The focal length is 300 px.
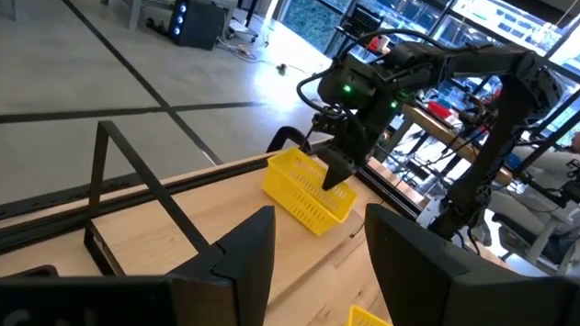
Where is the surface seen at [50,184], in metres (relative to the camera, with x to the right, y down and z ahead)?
(-1.094, 0.097, 1.350)

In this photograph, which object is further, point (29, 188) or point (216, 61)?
point (216, 61)

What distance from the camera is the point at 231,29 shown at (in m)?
4.376

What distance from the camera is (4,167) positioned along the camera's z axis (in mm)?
1320

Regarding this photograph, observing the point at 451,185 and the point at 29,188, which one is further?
the point at 29,188

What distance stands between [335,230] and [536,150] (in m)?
1.741

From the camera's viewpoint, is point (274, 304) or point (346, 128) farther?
point (346, 128)

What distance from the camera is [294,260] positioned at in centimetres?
43.5

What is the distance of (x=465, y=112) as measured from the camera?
1.736m

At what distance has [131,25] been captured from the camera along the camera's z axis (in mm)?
3110

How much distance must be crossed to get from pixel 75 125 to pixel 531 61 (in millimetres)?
2041

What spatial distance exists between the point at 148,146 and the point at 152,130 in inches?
6.93

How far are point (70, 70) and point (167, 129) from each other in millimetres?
829

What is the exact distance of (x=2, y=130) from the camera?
146.2cm

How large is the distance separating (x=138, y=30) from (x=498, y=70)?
355.8 centimetres

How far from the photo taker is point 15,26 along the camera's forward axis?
7.289ft

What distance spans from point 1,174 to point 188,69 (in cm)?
195.9

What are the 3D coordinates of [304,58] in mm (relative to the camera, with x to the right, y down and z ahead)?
(244, -1746, 4979)

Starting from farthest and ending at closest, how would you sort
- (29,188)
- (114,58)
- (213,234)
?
(114,58)
(29,188)
(213,234)

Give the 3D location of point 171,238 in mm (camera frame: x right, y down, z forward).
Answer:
(-147, 93, 367)

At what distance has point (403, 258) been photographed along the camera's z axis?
0.250 feet

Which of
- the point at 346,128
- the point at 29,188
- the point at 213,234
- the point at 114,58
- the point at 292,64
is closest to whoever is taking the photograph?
the point at 213,234

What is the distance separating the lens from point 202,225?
40.4 cm
